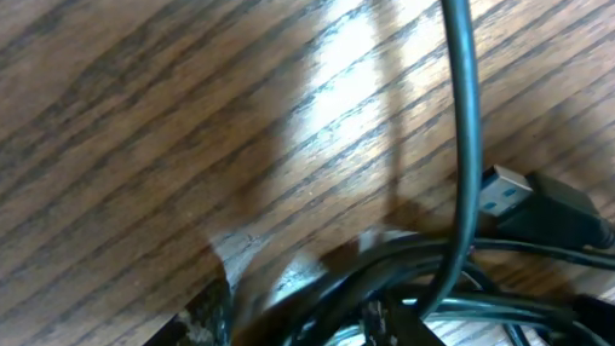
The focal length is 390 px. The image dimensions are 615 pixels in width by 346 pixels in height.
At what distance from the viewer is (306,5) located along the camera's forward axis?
7.6cm

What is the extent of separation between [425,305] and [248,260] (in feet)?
0.15

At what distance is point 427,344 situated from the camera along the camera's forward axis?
6.4 centimetres

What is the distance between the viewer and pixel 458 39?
8.1 centimetres

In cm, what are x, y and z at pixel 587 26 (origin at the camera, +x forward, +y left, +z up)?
(9.1, -6.6, 3.5)

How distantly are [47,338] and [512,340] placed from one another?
130mm

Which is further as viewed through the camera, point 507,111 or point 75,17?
point 507,111

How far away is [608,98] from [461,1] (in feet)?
0.17

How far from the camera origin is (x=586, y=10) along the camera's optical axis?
0.09 meters

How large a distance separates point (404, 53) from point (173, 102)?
0.161ft

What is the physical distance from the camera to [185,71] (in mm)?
75

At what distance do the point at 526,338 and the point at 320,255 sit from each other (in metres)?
0.08

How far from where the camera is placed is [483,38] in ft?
0.28

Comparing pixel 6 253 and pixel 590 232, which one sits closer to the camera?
pixel 6 253

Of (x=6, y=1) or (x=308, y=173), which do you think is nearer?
(x=6, y=1)

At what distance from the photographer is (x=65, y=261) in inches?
3.33

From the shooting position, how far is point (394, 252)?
3.97 inches

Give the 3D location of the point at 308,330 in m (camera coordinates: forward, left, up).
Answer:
(0.102, 0.000, -0.041)

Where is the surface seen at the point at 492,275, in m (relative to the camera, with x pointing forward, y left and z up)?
(0.115, -0.053, -0.029)

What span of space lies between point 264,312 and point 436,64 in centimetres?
7.3

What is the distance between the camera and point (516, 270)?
0.12 m
